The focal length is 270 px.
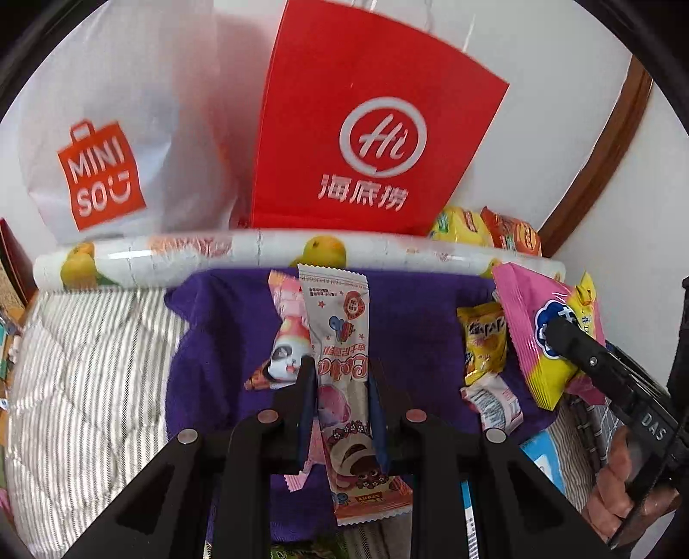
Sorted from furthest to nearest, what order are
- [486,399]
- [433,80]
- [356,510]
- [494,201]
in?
1. [494,201]
2. [486,399]
3. [433,80]
4. [356,510]

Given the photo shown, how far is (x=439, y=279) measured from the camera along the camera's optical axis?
0.964ft

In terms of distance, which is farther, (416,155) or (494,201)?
(494,201)

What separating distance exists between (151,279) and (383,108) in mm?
259

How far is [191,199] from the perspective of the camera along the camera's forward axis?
205mm

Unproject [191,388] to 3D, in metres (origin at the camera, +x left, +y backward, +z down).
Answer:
(0.093, -0.142, 0.057)

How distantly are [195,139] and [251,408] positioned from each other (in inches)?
8.74

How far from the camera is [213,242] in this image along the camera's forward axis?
20.6 centimetres

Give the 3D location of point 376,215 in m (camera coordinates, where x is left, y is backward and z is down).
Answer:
(-0.042, -0.286, -0.094)

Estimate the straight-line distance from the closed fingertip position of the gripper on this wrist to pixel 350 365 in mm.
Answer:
26

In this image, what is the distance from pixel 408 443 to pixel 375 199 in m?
0.251

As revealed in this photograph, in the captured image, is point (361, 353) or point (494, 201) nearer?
point (361, 353)

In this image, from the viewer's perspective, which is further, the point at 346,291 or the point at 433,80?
the point at 433,80

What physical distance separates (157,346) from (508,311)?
0.272 meters

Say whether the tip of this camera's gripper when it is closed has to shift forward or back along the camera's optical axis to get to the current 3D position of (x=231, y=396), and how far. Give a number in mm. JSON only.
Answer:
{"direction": "forward", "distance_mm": 42}

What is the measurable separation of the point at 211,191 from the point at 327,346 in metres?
0.206

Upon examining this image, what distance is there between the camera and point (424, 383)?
0.231m

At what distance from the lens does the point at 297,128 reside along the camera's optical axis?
19.2 centimetres

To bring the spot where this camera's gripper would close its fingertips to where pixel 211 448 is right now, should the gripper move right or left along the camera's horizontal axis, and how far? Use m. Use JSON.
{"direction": "left", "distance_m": 0.039}

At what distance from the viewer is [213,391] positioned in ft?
0.507

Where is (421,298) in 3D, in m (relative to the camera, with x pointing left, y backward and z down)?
(-0.093, -0.289, 0.000)

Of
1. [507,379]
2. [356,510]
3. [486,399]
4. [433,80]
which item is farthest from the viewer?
[507,379]

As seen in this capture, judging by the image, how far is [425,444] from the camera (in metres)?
0.062

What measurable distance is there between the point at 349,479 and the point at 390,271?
8.44 inches

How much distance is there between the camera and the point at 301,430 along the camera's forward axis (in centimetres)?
7.4

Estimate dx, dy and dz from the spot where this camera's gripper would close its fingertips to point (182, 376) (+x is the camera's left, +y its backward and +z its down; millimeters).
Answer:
(100, -13, 15)

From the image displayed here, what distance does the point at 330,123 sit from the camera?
0.634 feet
